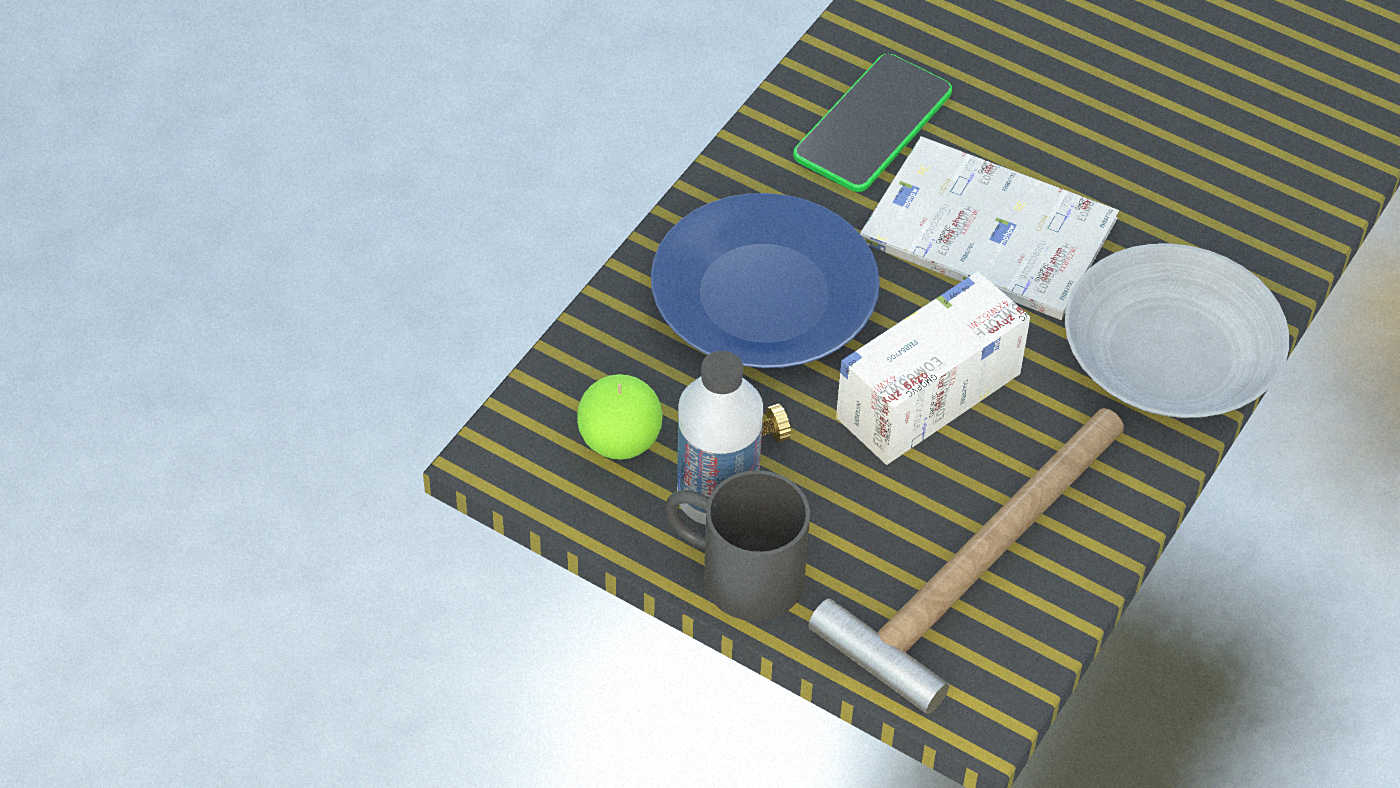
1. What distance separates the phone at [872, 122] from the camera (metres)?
2.35 meters
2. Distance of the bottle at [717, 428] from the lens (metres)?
2.01 meters
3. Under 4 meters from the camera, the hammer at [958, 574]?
Yep
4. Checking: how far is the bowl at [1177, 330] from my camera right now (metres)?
2.22 meters
